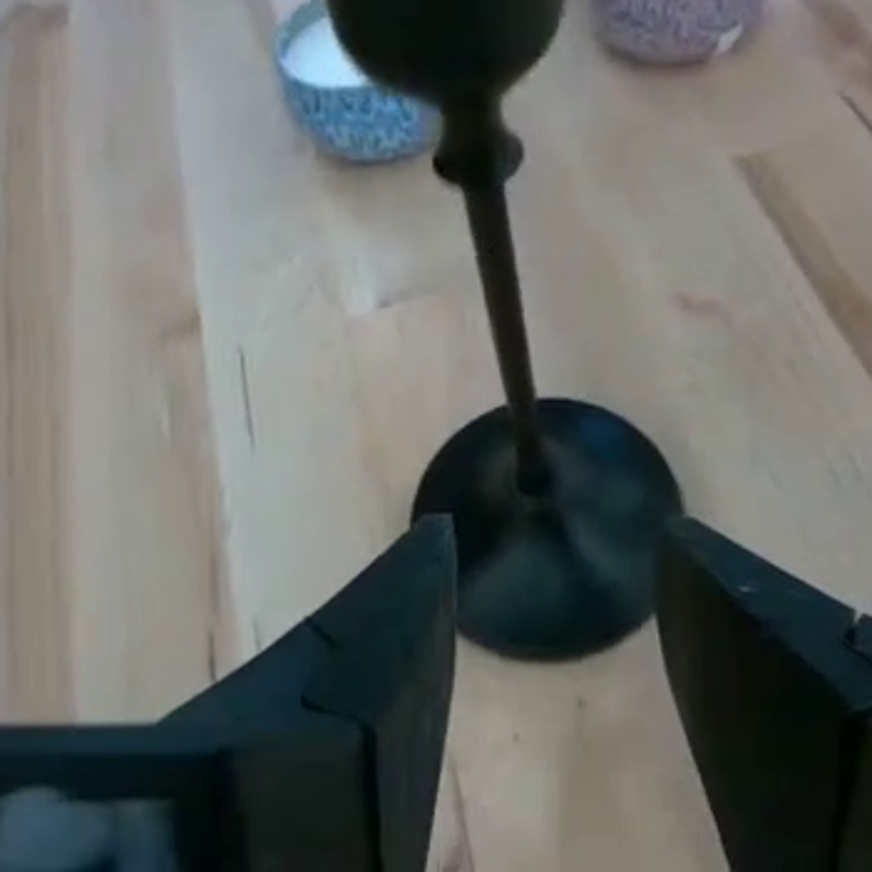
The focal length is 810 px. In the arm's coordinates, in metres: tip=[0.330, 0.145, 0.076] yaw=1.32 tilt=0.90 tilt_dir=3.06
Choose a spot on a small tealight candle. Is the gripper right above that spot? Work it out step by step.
Small tealight candle: pixel (319, 65)
Going straight down, the gripper lands at: (623, 692)
Error right in the picture ≈ -0.079 m
Error up in the picture ≈ 0.190 m
Picture right, in the arm's axes = (cos(yaw), sin(yaw)) = (cos(1.32), sin(1.32)) = (0.248, 0.969)
Picture up, in the arm's axes = (-sin(yaw), cos(yaw)) = (-0.969, 0.248)
Move = error right × picture right + error up × picture up = -0.079 × (0.248, 0.969) + 0.190 × (-0.969, 0.248) = (-0.204, -0.029) m
Target = tip + move = (0.330, 0.145) + (-0.204, -0.029) = (0.126, 0.116) m
Distance to move = √((-0.204)² + (-0.029)²) = 0.206 m
Lined up (within 0.02 m)? 0.206 ≥ 0.02, so no
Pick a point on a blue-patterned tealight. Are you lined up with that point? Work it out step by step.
Blue-patterned tealight: pixel (358, 118)
Going straight down, the gripper lands at: (623, 692)
Error right in the picture ≈ -0.067 m
Error up in the picture ≈ 0.172 m
Picture right, in the arm's axes = (cos(yaw), sin(yaw)) = (cos(1.32), sin(1.32)) = (0.248, 0.969)
Picture up, in the arm's axes = (-sin(yaw), cos(yaw)) = (-0.969, 0.248)
Move = error right × picture right + error up × picture up = -0.067 × (0.248, 0.969) + 0.172 × (-0.969, 0.248) = (-0.183, -0.022) m
Target = tip + move = (0.330, 0.145) + (-0.183, -0.022) = (0.147, 0.123) m
Distance to move = √((-0.183)² + (-0.022)²) = 0.184 m
Lined up (within 0.02 m)? 0.184 ≥ 0.02, so no
